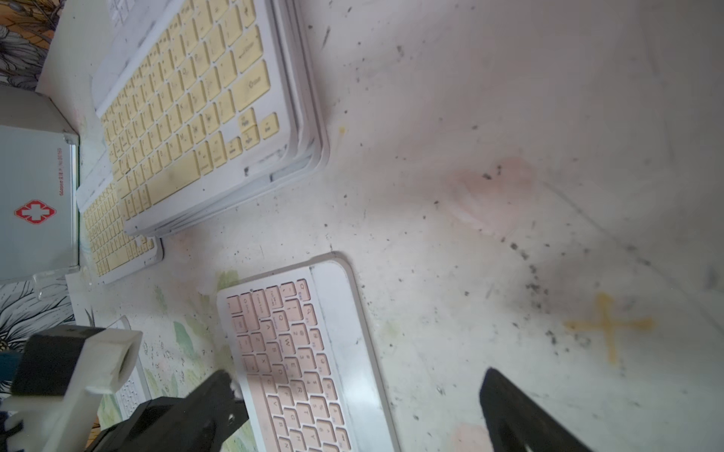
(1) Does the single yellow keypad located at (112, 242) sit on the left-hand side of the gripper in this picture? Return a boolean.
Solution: True
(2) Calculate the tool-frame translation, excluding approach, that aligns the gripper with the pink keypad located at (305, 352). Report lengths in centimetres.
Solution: 4.0cm left, 7.2cm down
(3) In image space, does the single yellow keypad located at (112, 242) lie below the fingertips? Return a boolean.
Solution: False
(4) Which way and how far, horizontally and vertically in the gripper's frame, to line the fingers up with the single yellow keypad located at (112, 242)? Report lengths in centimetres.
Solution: 33.9cm left, 7.5cm down
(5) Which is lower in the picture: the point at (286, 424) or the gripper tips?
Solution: The point at (286, 424)
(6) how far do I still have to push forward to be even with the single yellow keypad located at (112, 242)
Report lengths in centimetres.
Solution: Roughly 24.5cm
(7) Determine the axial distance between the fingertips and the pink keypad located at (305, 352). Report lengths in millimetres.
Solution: Roughly 73mm
